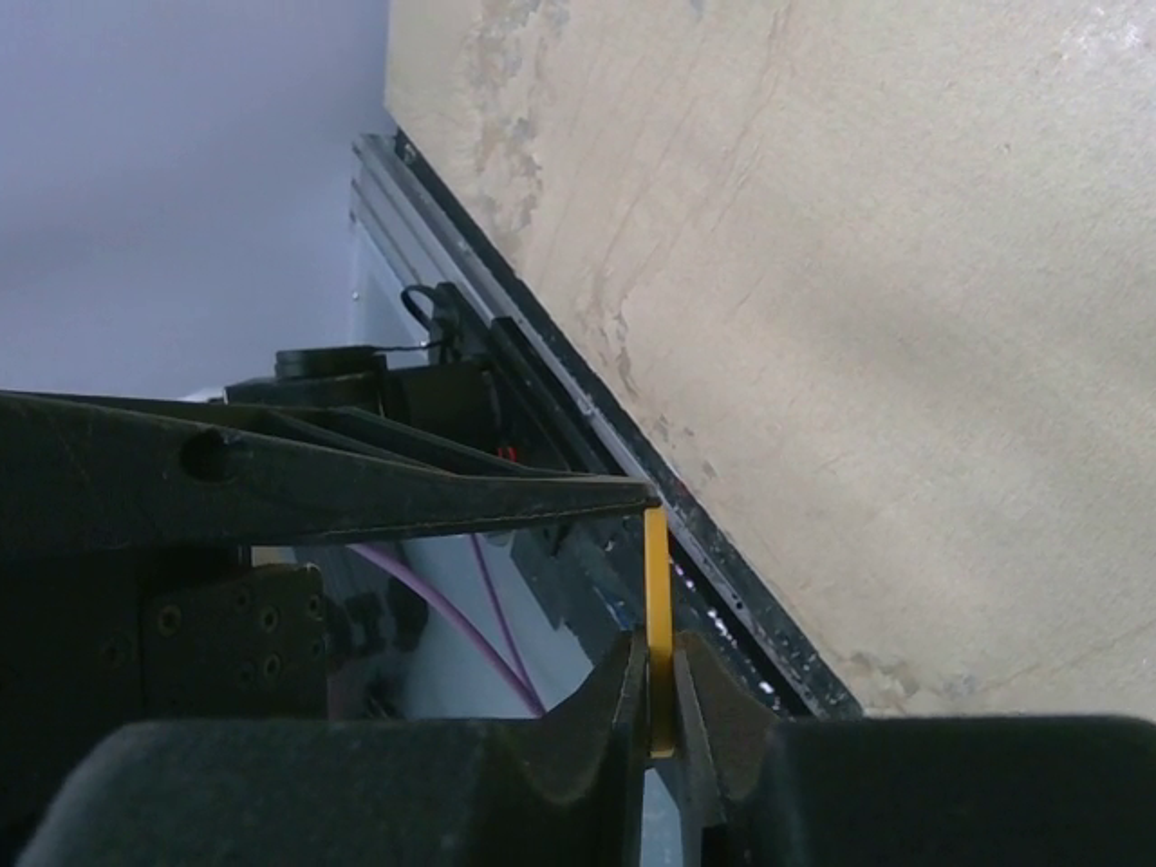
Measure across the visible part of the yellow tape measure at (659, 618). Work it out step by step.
Actual span ≈ 4.5 cm
Edge pixels: (655, 508), (664, 755)
Span in pixels = sqrt((664 - 655)^2 + (755 - 508)^2) = 247 px
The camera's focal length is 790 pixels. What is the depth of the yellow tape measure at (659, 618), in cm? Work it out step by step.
Distance from the camera = focal length * actual span / span in pixels = 790 * 4.5 / 247 = 14.4 cm
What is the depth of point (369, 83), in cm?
60.2
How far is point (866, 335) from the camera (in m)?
0.26
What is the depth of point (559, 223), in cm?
40.9
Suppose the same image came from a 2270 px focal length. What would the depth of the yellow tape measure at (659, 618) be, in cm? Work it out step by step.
Distance from the camera = focal length * actual span / span in pixels = 2270 * 4.5 / 247 = 41.4 cm
